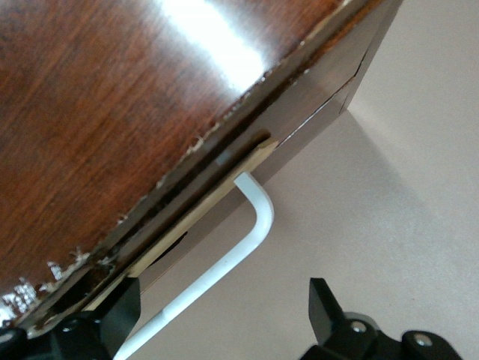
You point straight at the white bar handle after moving 0.5 inches to the right and 2.6 inches up.
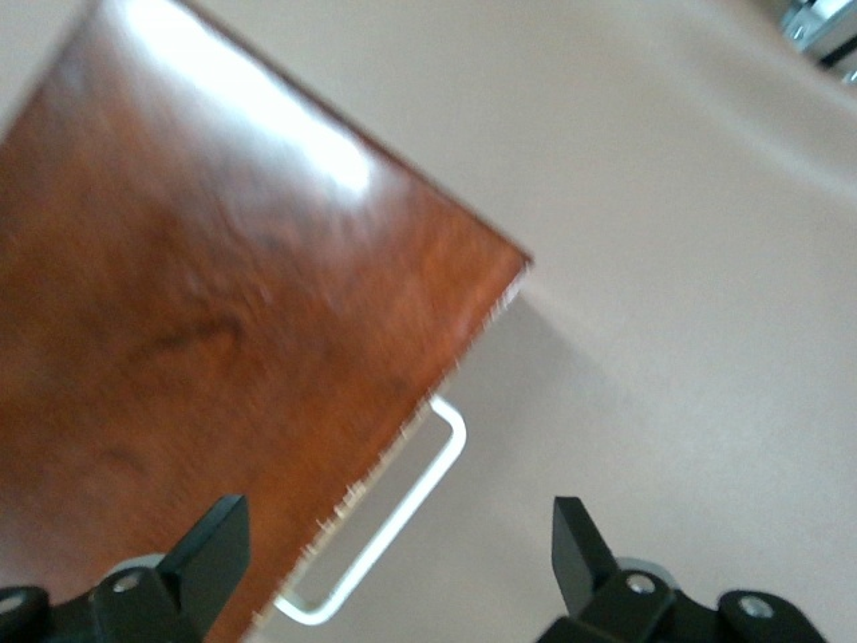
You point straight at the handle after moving 2.9 inches to the left and 8.1 inches down.
